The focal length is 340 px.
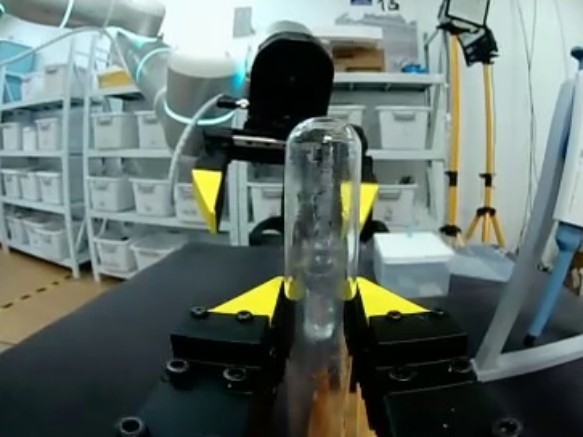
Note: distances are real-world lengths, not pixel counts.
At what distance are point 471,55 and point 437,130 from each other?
0.544 metres

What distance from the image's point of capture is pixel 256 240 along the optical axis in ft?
4.594

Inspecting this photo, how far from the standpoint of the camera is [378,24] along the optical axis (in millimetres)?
2040

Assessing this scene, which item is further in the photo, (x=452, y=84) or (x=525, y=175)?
(x=525, y=175)

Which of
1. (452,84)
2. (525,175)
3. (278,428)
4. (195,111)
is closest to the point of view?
(278,428)

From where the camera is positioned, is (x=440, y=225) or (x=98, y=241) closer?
(x=440, y=225)

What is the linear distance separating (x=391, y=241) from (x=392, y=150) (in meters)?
1.337

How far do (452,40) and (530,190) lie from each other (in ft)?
4.326

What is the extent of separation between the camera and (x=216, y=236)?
84.94 inches

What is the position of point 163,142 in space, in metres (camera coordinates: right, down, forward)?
(-0.793, -0.439, 1.934)

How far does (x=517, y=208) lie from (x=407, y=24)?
1578mm

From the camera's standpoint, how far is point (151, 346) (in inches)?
13.22

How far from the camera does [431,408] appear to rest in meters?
0.063

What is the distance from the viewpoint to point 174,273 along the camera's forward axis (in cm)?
55.8

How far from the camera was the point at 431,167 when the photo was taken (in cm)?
207.2

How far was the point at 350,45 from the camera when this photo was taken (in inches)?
72.60

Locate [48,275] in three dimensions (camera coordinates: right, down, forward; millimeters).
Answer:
(-1916, 543, 2167)
